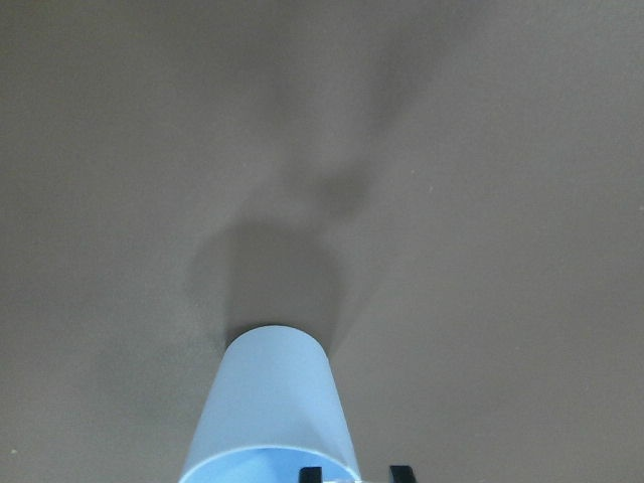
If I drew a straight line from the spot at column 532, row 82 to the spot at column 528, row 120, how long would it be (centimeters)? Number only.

1.6

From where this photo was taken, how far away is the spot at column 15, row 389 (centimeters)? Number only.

25.9

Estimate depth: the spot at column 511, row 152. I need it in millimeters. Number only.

209

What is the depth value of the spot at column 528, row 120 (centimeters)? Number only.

20.2

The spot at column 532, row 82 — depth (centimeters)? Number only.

19.4

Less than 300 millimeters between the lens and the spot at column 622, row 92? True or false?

true

